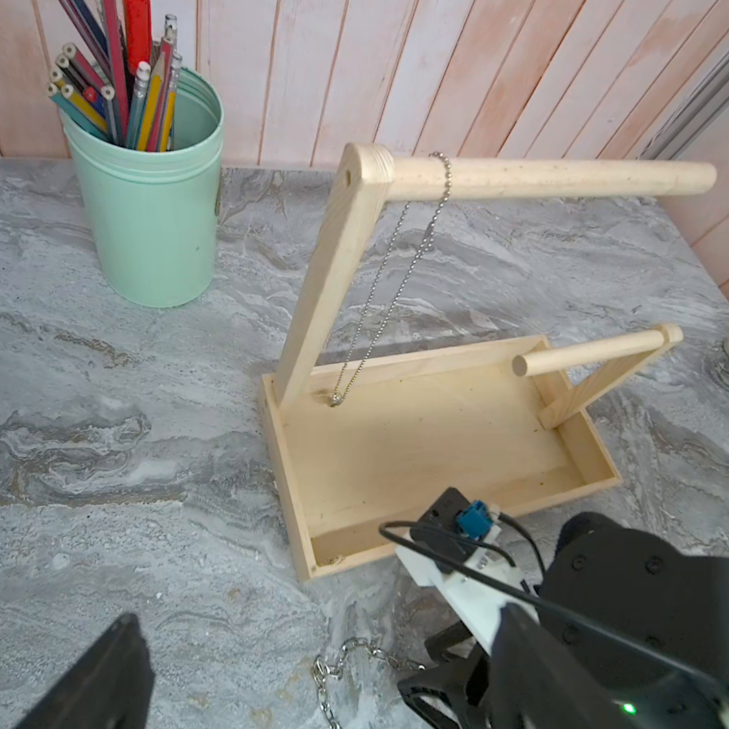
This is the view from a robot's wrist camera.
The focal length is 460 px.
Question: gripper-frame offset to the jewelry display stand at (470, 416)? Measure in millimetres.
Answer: It's 146mm right, 155mm down and 314mm forward.

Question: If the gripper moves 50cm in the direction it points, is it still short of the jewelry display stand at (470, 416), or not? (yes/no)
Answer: no

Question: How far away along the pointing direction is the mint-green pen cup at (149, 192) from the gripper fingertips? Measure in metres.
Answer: 0.273m.

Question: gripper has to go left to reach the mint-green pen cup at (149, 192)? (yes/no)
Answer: yes

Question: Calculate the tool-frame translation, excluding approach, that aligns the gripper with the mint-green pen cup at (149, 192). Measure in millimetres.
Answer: It's 117mm left and 43mm up.

